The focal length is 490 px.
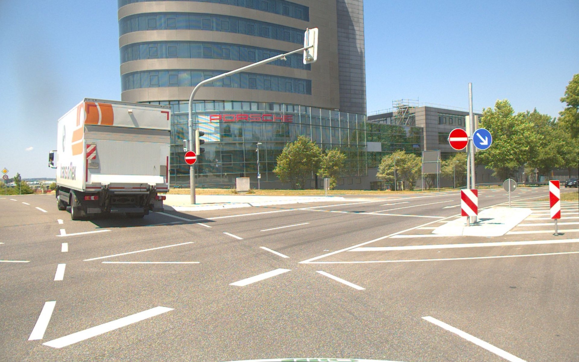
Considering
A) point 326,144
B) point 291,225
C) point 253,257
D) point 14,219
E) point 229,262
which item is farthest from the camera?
point 326,144

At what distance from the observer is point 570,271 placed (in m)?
8.17

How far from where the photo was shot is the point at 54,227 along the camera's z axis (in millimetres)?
14750

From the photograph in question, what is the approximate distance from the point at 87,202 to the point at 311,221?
7.45 meters

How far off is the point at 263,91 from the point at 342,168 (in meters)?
18.6

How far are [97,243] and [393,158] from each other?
60152 mm

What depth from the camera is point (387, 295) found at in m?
6.53

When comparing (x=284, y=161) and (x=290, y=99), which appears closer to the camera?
(x=284, y=161)

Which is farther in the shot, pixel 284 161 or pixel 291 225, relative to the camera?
pixel 284 161

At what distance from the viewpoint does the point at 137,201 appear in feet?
48.9

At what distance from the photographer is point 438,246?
11.4 meters

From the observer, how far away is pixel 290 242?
12.0 metres

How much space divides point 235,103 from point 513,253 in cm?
5869

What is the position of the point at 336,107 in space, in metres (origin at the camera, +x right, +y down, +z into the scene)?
(6.72, -10.74, 78.18)

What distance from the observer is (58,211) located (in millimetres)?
20435

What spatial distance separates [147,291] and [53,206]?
765 inches

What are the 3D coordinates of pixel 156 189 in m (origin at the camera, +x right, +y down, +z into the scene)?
(-4.11, 0.31, 14.51)

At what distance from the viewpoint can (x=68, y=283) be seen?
23.7 feet

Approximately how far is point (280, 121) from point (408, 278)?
49660mm

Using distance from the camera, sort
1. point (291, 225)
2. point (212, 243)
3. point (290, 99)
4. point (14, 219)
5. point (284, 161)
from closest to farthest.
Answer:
point (212, 243)
point (291, 225)
point (14, 219)
point (284, 161)
point (290, 99)

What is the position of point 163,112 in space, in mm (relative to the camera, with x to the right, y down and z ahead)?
(-3967, -1894, 14768)

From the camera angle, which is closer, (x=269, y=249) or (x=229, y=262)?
(x=229, y=262)

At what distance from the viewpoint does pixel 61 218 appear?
57.0ft
